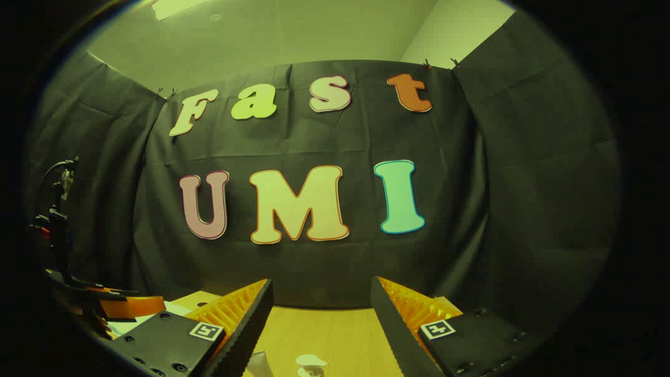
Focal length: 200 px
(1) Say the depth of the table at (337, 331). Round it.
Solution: 0.54 meters
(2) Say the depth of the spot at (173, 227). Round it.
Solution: 0.79 meters
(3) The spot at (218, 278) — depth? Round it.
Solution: 0.75 meters
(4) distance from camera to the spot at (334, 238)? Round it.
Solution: 0.74 meters
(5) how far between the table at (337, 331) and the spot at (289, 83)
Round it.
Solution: 1.50 meters
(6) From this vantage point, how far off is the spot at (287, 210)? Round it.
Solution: 0.78 meters
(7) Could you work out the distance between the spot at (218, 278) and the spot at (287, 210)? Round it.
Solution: 0.53 meters
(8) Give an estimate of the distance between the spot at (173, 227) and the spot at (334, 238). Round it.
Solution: 0.84 meters
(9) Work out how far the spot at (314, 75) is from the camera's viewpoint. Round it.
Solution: 1.15 meters
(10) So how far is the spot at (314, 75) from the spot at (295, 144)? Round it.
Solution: 0.66 meters
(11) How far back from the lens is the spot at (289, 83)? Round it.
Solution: 1.12 meters
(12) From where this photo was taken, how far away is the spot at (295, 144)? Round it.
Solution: 0.92 meters
